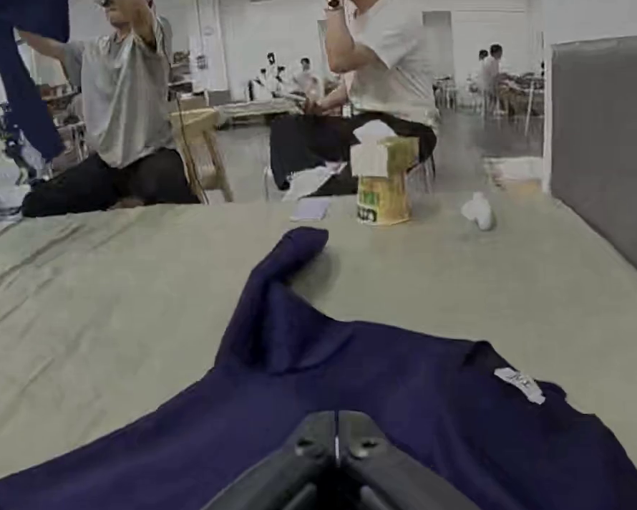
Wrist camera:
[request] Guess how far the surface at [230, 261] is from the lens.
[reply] Roughly 0.738 m
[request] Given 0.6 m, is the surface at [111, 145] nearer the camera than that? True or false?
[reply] False
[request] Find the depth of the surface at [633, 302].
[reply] Roughly 0.462 m
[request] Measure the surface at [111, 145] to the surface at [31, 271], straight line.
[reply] Roughly 0.721 m
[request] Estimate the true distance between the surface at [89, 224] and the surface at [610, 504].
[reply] Roughly 1.269 m
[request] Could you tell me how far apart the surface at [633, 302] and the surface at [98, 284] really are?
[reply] Roughly 0.893 m
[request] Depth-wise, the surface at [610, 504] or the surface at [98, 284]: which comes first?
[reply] The surface at [610, 504]
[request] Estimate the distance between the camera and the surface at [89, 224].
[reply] Roughly 1.080 m
